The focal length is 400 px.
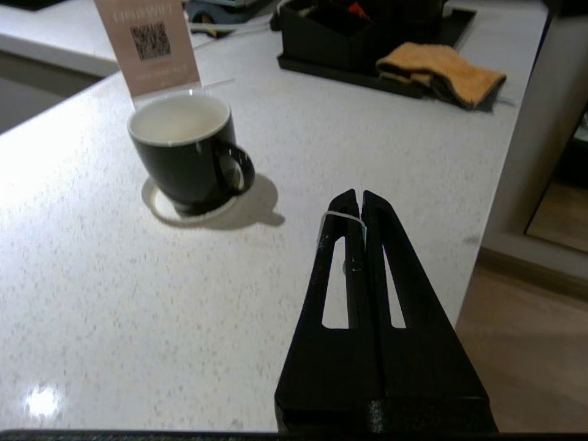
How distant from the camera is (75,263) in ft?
1.243

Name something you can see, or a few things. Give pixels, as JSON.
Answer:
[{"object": "thin white string", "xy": [342, 214]}]

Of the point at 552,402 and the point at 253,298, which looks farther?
the point at 552,402

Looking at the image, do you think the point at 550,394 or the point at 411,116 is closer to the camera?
the point at 411,116

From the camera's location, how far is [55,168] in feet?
1.586

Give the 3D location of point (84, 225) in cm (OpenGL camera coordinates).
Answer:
(-20.7, -0.5, -41.3)

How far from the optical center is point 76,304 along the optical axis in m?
0.348

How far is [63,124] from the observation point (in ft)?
1.808

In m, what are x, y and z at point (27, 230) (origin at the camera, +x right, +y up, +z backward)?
(-0.262, -0.010, -0.413)

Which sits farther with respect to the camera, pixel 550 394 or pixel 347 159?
pixel 550 394

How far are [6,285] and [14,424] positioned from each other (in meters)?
0.133

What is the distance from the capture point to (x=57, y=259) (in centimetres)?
38.4

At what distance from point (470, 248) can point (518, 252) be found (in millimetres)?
966

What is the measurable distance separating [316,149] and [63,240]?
282 mm

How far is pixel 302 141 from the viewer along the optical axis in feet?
1.622

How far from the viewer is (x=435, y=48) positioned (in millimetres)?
579

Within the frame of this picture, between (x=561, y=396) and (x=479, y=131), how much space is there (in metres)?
0.841

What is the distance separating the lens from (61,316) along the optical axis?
1.116 ft
